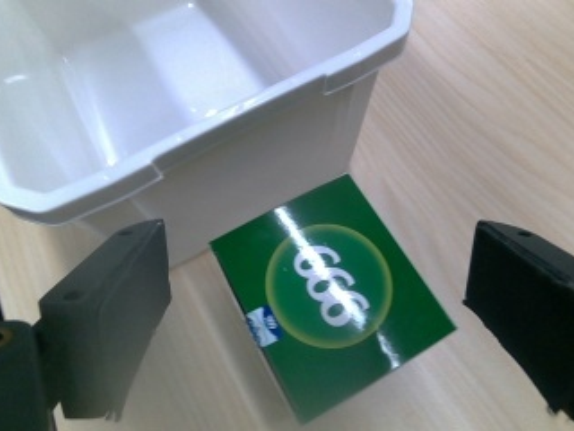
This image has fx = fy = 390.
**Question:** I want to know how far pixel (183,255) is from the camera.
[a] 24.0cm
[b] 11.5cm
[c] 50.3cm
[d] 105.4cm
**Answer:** a

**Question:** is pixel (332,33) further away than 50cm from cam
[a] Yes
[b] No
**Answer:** b

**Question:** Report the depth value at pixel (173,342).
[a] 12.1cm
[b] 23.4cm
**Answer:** b

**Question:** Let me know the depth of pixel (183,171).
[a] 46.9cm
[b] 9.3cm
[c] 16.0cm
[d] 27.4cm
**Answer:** c

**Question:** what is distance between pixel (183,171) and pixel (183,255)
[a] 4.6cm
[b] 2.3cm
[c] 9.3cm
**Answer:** c

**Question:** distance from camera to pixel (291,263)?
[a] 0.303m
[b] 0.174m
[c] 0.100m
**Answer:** b

